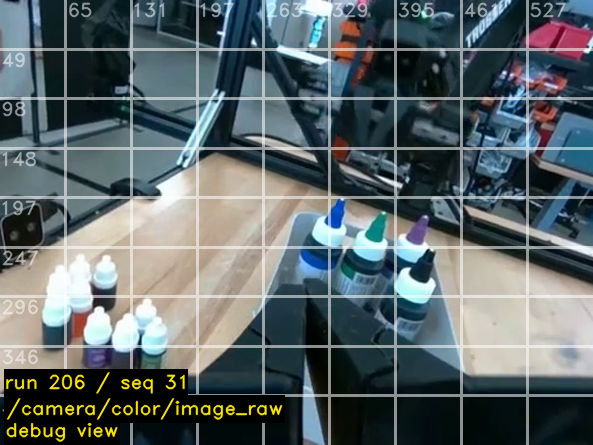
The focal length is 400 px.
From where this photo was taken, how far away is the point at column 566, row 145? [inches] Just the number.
79.9
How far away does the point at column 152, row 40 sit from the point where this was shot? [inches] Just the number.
200.6
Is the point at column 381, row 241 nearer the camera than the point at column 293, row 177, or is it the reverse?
point at column 381, row 241
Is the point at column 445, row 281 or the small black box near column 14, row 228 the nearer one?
small black box near column 14, row 228
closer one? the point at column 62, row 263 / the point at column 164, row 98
point at column 62, row 263
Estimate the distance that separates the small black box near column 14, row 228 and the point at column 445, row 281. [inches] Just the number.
19.2
